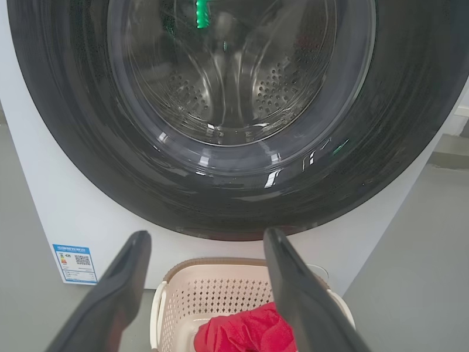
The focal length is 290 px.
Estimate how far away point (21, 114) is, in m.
0.361
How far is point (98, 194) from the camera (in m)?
0.433
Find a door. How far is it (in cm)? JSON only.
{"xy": [417, 133], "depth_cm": 34.2}
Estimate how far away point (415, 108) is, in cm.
33.0
